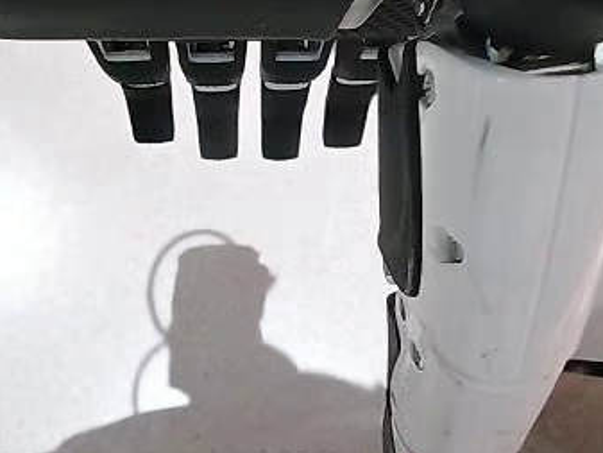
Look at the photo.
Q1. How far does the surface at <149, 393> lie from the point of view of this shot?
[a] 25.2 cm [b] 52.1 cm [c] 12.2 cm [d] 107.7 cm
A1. [b]

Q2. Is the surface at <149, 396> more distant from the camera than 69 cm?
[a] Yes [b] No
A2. [b]

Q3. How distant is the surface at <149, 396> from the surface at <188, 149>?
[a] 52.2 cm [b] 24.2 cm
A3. [b]

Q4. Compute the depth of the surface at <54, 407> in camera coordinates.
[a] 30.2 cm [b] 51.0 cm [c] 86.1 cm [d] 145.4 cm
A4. [b]

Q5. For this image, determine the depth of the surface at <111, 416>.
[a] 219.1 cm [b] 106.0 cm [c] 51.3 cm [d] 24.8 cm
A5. [c]

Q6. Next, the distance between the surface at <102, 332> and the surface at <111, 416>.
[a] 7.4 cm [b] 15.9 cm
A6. [a]

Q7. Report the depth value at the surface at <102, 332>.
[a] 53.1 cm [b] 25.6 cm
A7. [a]

